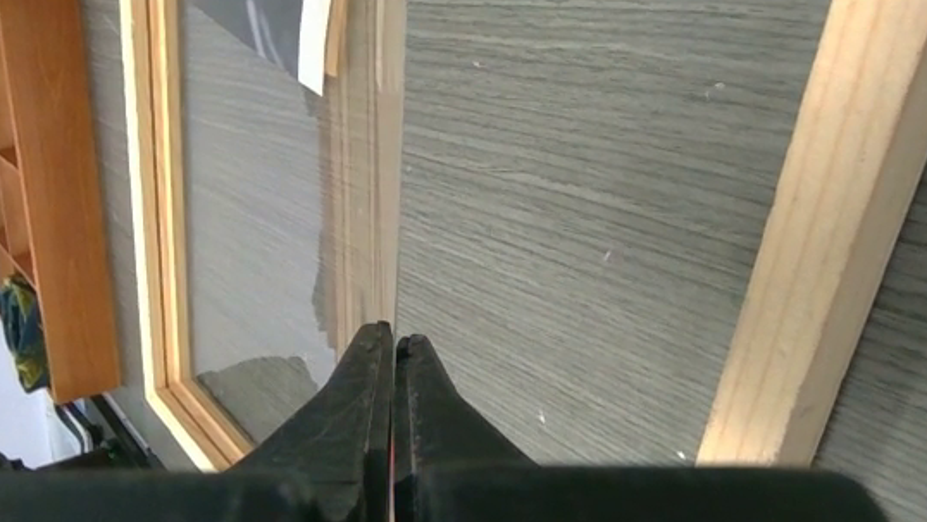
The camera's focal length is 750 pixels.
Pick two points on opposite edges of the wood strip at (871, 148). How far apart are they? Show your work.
Real size: about 2.3 cm
Edge pixels: (797, 121), (922, 168)
Apparent size = sqrt((922 - 797)^2 + (168 - 121)^2) = 134 px
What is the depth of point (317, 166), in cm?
28.5
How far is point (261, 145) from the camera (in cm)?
31.8
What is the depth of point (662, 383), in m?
0.18
